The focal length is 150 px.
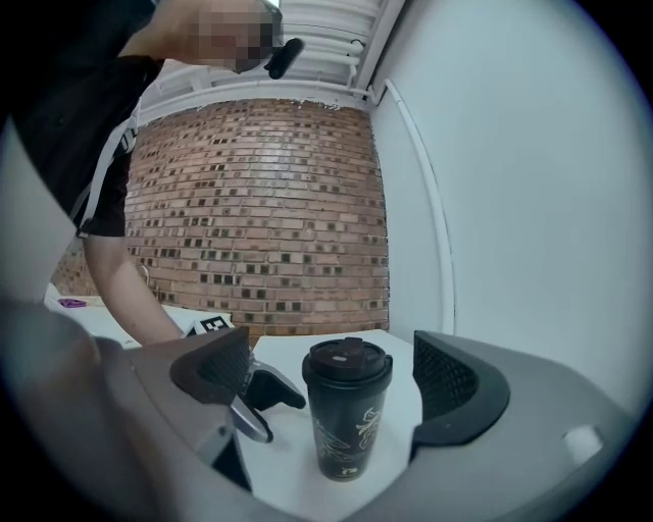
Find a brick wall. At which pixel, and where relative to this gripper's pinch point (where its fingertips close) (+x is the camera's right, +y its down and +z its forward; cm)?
[266,214], offset (-32.1, -27.8, 65.3)

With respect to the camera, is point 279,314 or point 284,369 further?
point 279,314

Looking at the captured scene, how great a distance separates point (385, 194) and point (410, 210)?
0.943 ft

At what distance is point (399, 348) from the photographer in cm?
51.9

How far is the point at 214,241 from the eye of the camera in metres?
0.689

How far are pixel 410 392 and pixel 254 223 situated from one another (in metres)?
0.892

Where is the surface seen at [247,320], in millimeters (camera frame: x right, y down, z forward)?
(-399, 309, 670)

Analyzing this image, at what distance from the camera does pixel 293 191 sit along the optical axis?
0.805 meters

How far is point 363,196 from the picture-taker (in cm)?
88.2

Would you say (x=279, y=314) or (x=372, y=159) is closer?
(x=279, y=314)

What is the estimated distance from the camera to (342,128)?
3.109 feet

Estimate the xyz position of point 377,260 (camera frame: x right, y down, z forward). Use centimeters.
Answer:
(26.5, 1.7, 83.7)

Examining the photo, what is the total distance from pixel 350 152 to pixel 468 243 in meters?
0.906

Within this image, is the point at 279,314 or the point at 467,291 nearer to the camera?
the point at 467,291

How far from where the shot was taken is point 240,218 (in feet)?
2.396

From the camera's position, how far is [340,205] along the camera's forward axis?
2.768 ft

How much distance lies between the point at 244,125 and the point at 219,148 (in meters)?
0.254

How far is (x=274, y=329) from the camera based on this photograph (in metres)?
0.689
